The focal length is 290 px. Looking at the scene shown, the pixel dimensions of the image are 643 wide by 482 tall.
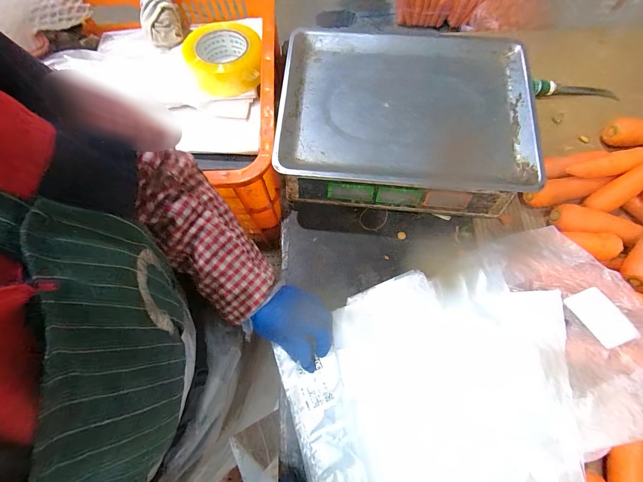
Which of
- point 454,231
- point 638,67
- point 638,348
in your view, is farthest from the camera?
point 638,67

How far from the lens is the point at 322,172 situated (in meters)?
0.36

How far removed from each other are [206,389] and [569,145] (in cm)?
64.4

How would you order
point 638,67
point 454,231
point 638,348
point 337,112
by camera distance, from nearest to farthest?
point 638,348
point 337,112
point 454,231
point 638,67

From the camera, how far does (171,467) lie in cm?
29.8

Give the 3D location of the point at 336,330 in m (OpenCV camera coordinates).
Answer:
(0.020, 0.117, 0.378)

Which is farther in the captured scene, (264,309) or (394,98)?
(394,98)

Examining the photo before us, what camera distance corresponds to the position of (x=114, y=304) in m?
0.16

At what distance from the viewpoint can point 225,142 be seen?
0.48 metres

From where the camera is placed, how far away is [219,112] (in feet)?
1.57

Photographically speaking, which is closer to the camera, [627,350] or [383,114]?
[627,350]

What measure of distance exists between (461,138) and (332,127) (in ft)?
0.57

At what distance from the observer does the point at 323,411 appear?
0.36 meters

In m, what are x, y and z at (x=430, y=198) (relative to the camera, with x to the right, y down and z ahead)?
(0.154, -0.060, 0.410)

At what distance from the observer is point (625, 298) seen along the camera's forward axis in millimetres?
313

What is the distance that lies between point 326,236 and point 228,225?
159mm

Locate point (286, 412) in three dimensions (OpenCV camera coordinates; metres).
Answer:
(-0.044, 0.216, 0.366)

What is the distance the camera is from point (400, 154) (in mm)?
383

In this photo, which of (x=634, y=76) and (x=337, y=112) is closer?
(x=337, y=112)

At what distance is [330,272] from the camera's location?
1.401ft

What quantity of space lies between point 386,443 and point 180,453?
0.23 metres

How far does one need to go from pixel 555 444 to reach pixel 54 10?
0.92 meters

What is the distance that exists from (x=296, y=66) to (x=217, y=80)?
0.483 feet
